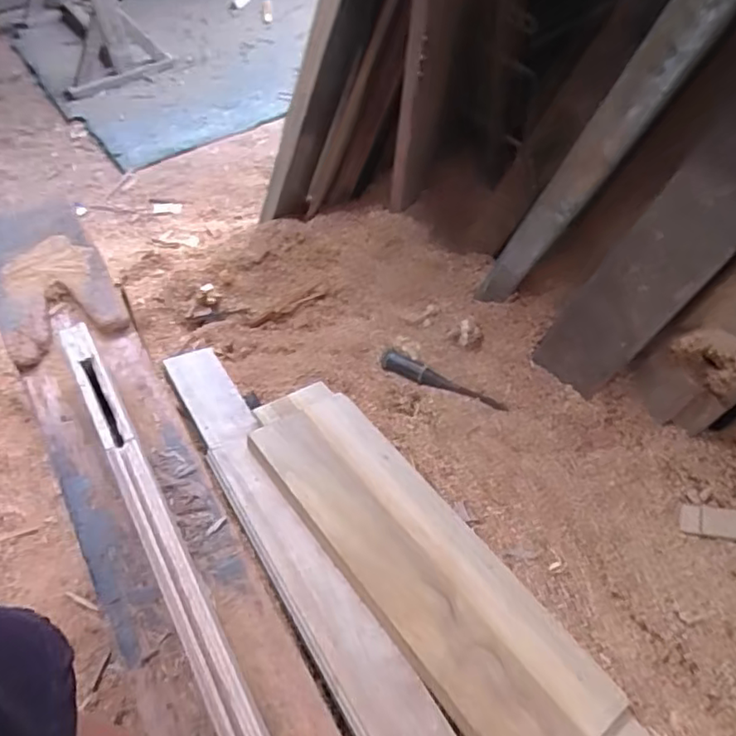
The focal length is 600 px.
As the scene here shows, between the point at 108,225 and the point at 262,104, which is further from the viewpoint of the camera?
the point at 262,104

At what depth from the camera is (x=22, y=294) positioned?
996 millimetres

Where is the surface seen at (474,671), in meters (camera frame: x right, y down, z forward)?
(0.133, 0.378, 0.741)

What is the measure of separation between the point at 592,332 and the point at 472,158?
48.5 cm

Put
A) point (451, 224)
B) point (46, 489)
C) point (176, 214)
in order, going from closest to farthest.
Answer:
point (451, 224) → point (46, 489) → point (176, 214)

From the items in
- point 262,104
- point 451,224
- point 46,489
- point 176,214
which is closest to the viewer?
point 451,224

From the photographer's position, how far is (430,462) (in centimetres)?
102.2

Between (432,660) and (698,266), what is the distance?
63.6 cm

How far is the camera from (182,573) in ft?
2.12

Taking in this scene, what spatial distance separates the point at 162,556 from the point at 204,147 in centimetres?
215.6

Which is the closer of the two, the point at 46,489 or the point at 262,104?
the point at 46,489

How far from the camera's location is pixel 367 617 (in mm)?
810

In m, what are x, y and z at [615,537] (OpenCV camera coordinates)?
(0.366, 0.251, 0.880)

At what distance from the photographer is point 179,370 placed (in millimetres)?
1105

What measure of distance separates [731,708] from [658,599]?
14.1 cm

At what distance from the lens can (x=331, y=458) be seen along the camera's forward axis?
3.082 feet

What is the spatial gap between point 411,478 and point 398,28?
0.81 metres

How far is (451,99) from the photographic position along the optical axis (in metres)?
1.14

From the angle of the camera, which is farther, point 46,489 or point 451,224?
point 46,489

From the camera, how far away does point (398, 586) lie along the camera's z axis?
2.619 ft

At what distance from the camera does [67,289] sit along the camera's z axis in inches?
39.69

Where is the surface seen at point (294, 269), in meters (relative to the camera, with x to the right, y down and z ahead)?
(-0.190, -0.254, 1.554)

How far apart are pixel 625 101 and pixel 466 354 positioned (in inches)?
20.32
